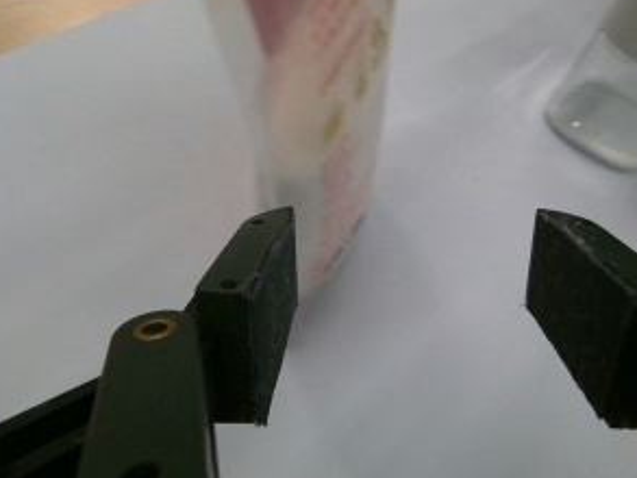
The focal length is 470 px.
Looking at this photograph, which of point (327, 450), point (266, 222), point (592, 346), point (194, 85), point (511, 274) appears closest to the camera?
point (592, 346)

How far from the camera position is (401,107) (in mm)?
291

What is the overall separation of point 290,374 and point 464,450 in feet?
0.26

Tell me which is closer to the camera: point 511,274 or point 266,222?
point 266,222

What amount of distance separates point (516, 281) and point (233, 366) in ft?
0.64

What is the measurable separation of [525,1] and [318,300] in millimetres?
305

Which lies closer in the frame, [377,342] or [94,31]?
[377,342]

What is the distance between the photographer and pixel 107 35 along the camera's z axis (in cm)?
30.3

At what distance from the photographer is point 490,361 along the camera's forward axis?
21.3cm

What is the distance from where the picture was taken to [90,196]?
0.801 ft

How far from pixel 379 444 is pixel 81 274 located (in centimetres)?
15.1

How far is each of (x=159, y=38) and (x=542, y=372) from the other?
0.29 m

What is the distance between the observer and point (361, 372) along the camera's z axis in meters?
0.21

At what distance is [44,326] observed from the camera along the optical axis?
21.1cm

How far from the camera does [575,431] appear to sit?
0.653 feet

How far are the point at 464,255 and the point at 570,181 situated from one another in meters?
0.09

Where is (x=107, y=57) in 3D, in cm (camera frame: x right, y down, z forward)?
(-12.4, -10.8, 29.4)

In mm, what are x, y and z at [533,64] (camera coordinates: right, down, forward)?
(154, -125, 321)

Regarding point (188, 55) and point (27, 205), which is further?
point (188, 55)

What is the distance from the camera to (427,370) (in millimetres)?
210

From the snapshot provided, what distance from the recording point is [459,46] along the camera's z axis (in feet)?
1.07

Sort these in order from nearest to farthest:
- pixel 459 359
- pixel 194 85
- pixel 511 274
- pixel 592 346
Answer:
pixel 592 346 < pixel 459 359 < pixel 511 274 < pixel 194 85

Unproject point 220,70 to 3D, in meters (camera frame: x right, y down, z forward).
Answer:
(-0.059, -0.103, 0.296)
